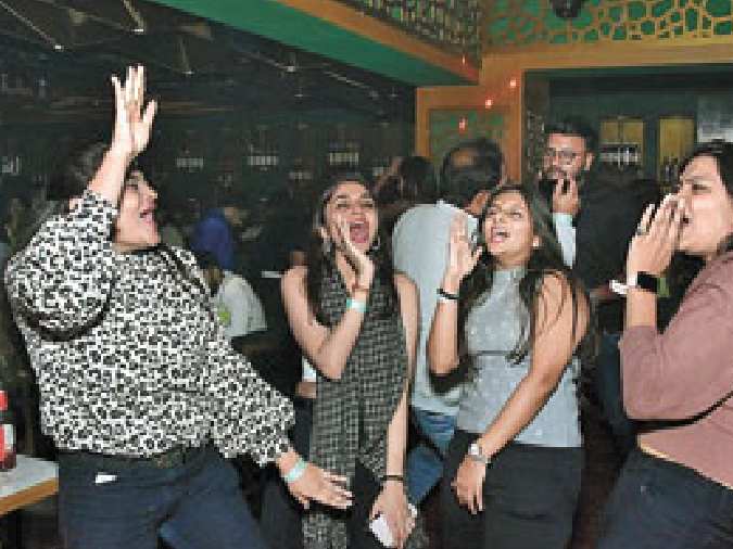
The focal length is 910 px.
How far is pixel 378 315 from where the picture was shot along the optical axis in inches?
106

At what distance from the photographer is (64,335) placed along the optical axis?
1805mm

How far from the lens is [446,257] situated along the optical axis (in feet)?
10.3

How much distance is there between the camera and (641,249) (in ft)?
6.45

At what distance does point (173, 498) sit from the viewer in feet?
6.65

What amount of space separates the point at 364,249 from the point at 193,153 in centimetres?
732

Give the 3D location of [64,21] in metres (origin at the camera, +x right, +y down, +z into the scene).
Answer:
(-1.51, -1.27, 4.54)

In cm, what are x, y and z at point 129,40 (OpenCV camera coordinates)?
(-131, -129, 502)

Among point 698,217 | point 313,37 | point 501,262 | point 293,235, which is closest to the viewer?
point 698,217

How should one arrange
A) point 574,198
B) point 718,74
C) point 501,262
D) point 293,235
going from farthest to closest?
1. point 718,74
2. point 293,235
3. point 574,198
4. point 501,262

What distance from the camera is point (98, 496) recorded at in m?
1.94

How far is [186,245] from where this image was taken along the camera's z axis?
17.0 ft

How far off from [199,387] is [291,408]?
12.1 inches

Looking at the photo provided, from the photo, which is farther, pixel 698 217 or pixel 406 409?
pixel 406 409

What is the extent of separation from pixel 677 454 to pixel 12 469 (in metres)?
1.92

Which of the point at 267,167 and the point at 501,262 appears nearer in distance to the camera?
the point at 501,262

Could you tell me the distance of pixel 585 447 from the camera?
225 inches

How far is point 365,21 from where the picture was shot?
4954 millimetres

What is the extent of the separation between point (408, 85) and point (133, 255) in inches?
243

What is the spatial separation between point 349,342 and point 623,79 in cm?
768

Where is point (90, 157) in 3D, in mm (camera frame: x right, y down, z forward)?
(-585, -248, 1933)

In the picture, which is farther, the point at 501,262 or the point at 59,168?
the point at 501,262

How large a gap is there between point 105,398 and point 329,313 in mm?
950
